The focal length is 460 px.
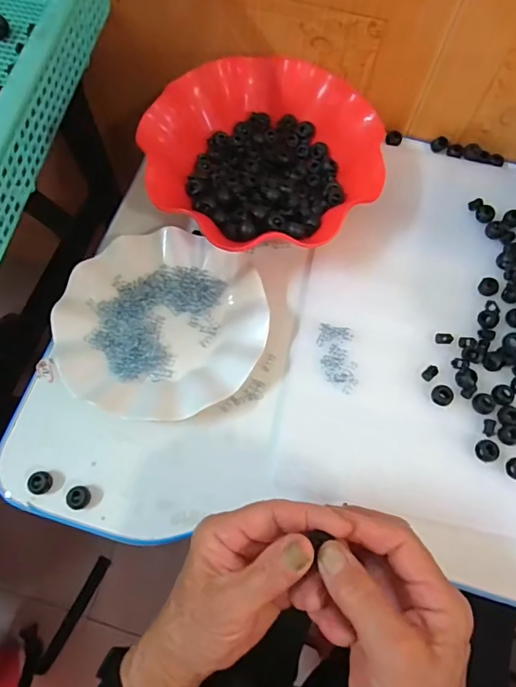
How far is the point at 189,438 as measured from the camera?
39.0cm

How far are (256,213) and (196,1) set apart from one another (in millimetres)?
241

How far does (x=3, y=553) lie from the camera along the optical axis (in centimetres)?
103.5

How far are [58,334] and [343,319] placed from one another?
25.3 centimetres

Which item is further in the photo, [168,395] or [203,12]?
[203,12]

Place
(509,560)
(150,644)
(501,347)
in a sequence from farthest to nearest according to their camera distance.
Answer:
(501,347)
(509,560)
(150,644)

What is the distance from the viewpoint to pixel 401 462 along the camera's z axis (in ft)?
1.27

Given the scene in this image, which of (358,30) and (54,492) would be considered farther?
(358,30)

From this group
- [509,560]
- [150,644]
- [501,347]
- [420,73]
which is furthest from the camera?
[420,73]

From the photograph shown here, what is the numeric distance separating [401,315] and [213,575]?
27.9 cm

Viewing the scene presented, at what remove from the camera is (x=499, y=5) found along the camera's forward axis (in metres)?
0.39

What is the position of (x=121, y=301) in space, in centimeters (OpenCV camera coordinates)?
(-12.7, -3.9, 42.8)

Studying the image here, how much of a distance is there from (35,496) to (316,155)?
0.42 metres

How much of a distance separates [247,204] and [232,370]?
16.6 centimetres

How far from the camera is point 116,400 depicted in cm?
37.6

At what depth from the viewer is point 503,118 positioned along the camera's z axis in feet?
1.59

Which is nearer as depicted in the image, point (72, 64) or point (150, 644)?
point (150, 644)

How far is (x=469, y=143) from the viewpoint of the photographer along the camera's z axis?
517 millimetres

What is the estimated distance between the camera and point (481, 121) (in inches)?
19.45

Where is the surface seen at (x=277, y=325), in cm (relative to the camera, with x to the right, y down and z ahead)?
(1.8, -1.7, 43.6)

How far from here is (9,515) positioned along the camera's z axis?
105.6cm

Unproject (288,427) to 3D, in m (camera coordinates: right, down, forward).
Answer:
(0.026, 0.072, 0.395)

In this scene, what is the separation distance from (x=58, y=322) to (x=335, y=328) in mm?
246
